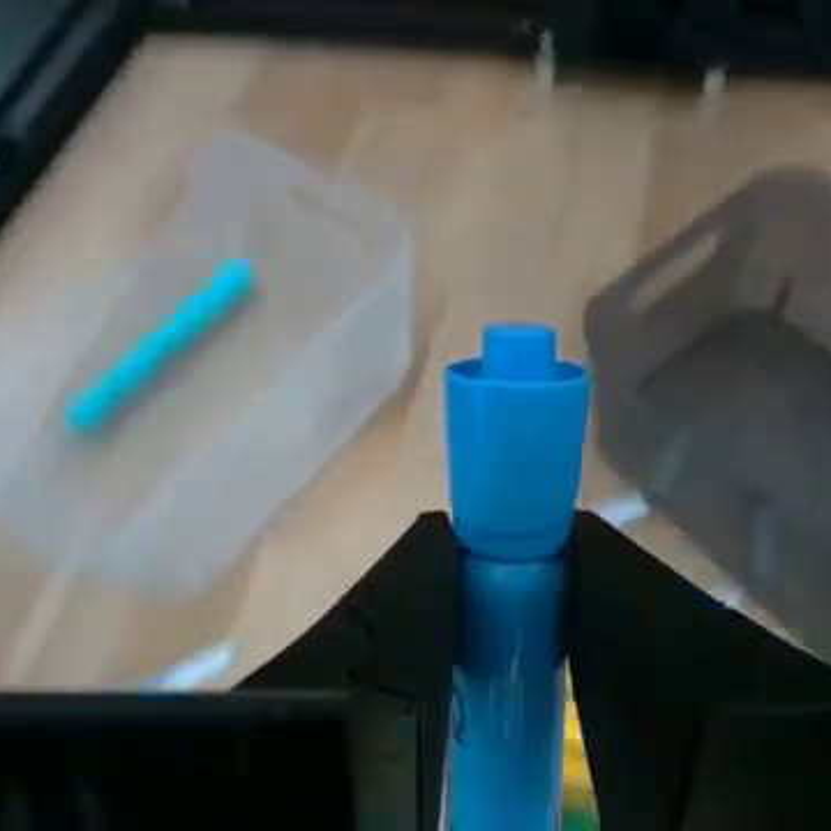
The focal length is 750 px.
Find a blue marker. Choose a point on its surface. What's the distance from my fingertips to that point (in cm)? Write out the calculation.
Where the fingertips would meet: pixel (509, 553), depth ≈ 11.0 cm
Blue marker: pixel (215, 301), depth ≈ 39.6 cm
Ahead = object depth − fingertip depth = 39.6 − 11.0 = 28.6 cm
Right of the fingertips ≈ -12.9 cm
Down from the fingertips ≈ -8.3 cm
Distance = √(ahead² + right² + down²) = √(28.6² + (-12.9)² + (-8.3)²) = 32.5 cm
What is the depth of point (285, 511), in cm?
34.7
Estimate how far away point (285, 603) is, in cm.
32.4
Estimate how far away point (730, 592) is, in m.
0.306
